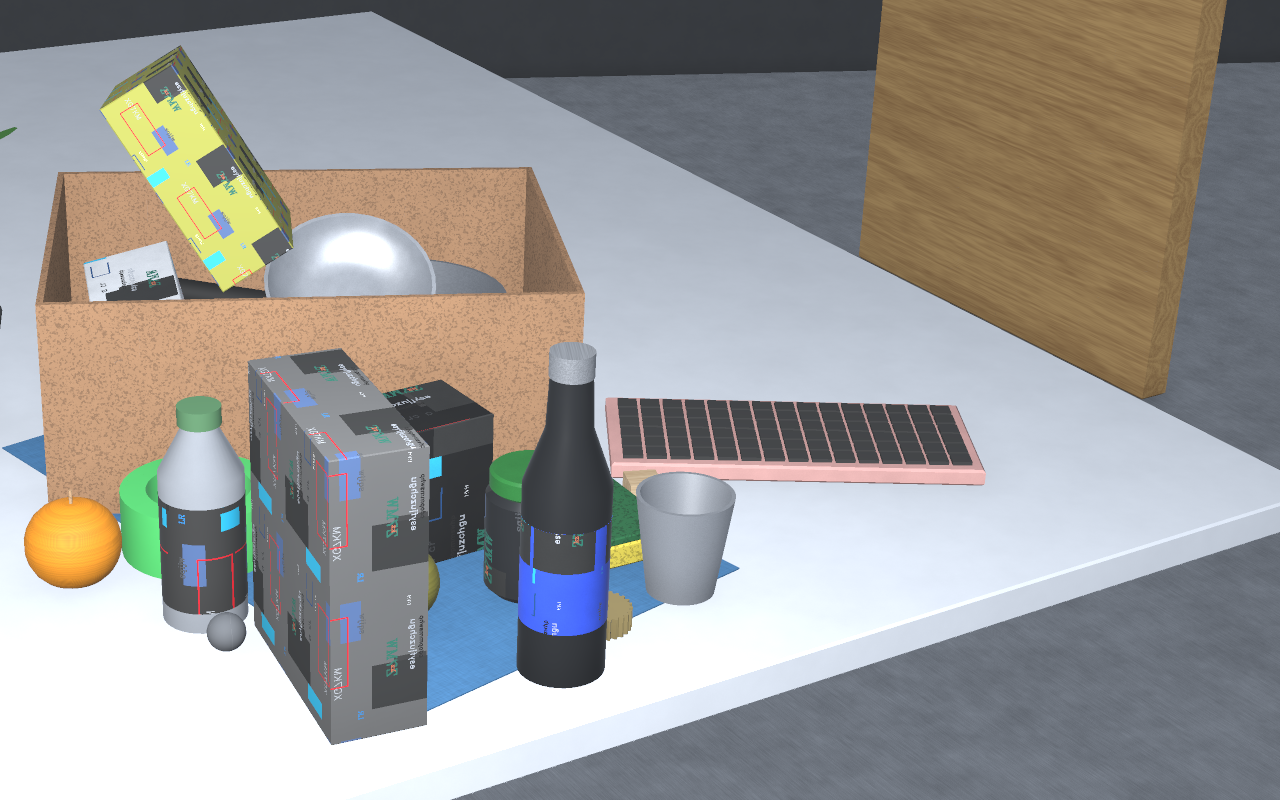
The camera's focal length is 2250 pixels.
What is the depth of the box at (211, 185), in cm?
172.4
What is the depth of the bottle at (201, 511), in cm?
157.6
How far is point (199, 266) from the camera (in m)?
1.932
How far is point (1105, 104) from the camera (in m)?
3.567
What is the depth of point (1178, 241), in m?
3.531
